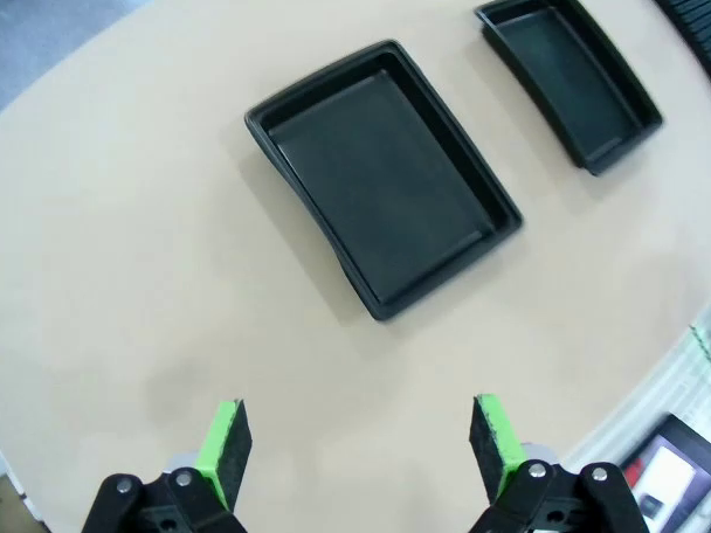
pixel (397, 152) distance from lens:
0.33 m
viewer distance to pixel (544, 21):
0.37 m
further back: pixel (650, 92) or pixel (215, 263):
Pixel (650, 92)
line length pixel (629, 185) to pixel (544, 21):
0.19 m
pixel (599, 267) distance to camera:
0.35 m
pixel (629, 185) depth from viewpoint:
0.36 m
